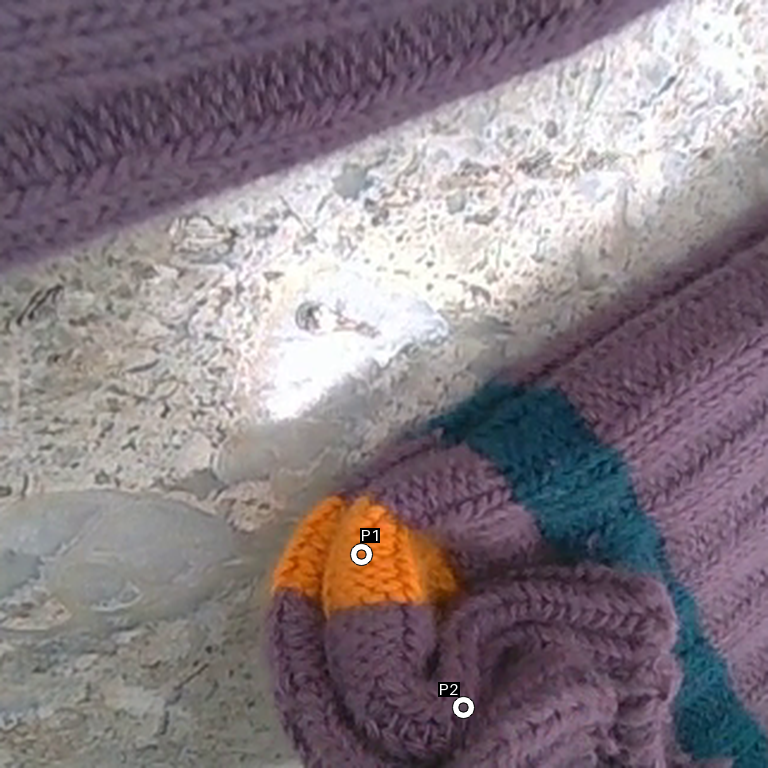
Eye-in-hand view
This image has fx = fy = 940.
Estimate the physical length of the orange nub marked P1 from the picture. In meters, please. 0.015 m
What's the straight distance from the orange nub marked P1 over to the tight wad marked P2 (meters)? 0.016 m
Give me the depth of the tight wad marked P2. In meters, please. 0.080 m
